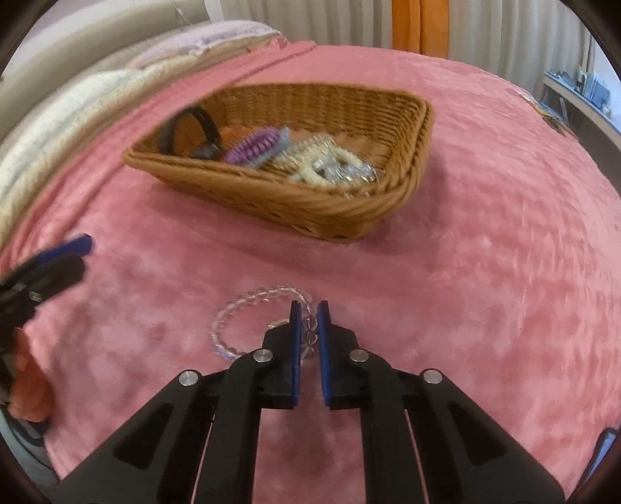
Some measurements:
Which one is deeper in the image, pixel (200, 411) or pixel (425, 106)? -> pixel (425, 106)
Tell me the distance from the viewpoint to pixel (220, 297). -> 5.7 in
Say the depth of pixel (214, 104). -> 10.5 in
